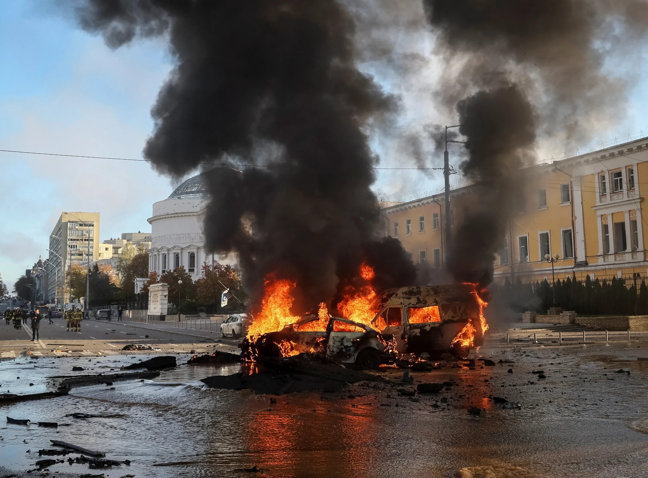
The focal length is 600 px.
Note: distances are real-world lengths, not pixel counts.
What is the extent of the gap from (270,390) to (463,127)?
41.7 ft

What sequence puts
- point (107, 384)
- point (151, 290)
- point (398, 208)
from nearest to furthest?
point (107, 384), point (398, 208), point (151, 290)

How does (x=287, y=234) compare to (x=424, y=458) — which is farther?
(x=287, y=234)

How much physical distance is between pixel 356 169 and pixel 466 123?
4191mm

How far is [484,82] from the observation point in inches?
756

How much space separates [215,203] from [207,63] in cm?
423

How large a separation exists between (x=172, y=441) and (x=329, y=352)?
6.88 meters

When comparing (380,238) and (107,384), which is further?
(380,238)

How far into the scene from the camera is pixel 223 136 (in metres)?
18.5

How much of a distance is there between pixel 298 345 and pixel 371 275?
615 cm

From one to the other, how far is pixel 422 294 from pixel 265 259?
4.63 meters

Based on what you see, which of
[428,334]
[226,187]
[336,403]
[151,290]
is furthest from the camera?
[151,290]

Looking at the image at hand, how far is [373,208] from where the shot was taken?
20031 millimetres

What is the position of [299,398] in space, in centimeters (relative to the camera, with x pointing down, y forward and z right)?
(275, 1043, -42)

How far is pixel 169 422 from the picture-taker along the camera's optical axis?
8273mm

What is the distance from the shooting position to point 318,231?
17641 millimetres

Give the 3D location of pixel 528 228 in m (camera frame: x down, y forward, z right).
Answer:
(-0.75, 44.34, 15.03)

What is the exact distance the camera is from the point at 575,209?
42.8 metres

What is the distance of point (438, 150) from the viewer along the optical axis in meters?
22.9

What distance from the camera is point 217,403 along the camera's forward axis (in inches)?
386

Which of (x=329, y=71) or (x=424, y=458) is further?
(x=329, y=71)

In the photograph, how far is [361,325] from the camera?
14164 millimetres

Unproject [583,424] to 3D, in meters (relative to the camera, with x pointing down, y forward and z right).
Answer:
(2.46, 7.98, 3.44)
